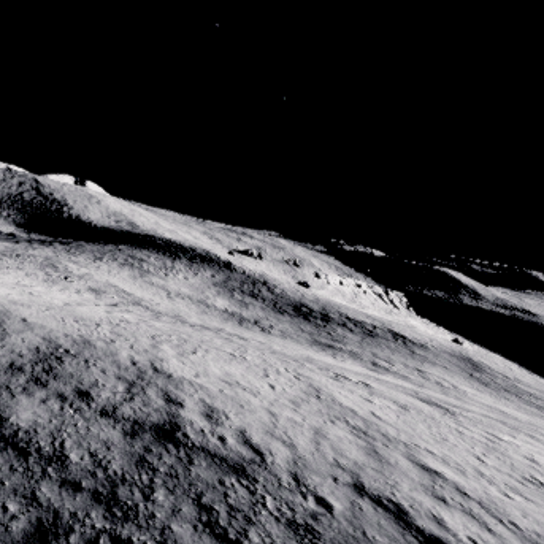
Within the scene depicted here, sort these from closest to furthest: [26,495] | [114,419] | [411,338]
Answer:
[26,495]
[114,419]
[411,338]

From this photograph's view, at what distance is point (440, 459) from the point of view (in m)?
14.8

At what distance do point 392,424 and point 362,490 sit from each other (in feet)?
18.4

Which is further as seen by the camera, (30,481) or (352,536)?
(352,536)

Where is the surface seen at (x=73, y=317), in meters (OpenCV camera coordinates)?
(-7.14, 1.53, 19.02)

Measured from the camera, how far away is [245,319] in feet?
189

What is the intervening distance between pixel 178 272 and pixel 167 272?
2.78m

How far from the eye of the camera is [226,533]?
911 centimetres

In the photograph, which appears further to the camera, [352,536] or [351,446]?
[351,446]

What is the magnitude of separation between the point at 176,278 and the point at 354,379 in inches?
1928

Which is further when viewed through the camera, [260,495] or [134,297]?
[134,297]

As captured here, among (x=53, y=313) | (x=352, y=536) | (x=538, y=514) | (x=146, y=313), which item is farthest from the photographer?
(x=146, y=313)

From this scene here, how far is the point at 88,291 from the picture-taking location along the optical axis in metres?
40.8

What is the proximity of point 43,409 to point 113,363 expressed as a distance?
11.4 ft

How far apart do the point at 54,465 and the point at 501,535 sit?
29.7ft

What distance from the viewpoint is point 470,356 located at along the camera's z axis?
68.7 m

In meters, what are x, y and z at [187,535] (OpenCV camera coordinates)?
(-1.31, 4.07, 8.84)

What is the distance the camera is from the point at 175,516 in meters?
9.19

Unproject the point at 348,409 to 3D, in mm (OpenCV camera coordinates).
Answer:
(2476, 4298, 17172)

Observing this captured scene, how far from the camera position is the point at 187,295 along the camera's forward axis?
2418 inches

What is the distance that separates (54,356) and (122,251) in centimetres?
6720

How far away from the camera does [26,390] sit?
11808 mm

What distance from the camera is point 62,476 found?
9423 mm
